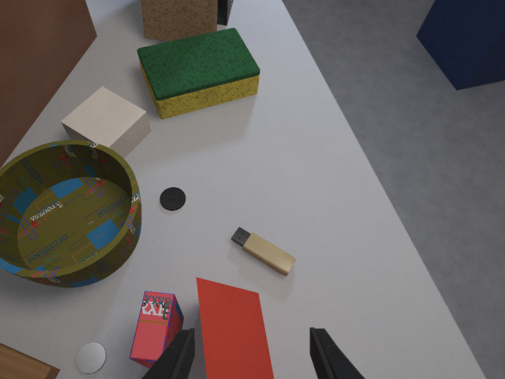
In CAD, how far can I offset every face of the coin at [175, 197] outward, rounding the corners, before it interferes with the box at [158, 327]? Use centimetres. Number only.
8.5

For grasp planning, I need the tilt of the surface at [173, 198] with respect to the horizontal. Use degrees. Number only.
0

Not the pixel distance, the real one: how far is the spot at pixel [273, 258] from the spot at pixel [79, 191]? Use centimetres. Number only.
16.9

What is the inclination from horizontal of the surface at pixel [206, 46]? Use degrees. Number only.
0

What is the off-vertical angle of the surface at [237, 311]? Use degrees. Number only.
34

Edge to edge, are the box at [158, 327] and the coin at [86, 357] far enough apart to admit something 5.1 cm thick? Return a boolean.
False

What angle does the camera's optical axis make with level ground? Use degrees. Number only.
60

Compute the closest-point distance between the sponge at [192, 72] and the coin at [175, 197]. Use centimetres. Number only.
7.6

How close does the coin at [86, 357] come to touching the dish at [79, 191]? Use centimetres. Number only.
4.1

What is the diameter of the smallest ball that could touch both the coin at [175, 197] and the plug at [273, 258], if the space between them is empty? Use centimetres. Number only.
5.1

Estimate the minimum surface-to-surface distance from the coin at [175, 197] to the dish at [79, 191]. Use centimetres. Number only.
1.7

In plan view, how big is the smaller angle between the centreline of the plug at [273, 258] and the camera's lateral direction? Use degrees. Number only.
32

